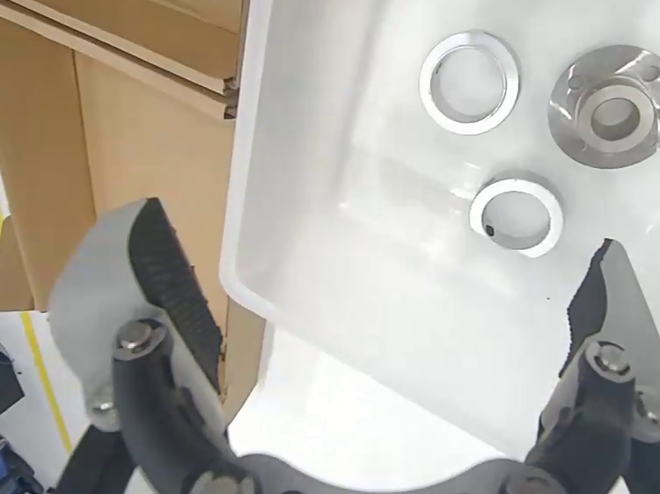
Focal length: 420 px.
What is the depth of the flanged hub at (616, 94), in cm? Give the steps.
Actual size: about 5.6 cm
Opposite edges: (616, 45), (616, 169)
Apparent size = 169 - 45 = 124 px
Distance = focal length * actual size / apparent size = 420 * 5.6 / 124 = 19.0 cm
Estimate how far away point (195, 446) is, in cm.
6.8
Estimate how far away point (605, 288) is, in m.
0.104
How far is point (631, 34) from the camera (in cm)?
18.2
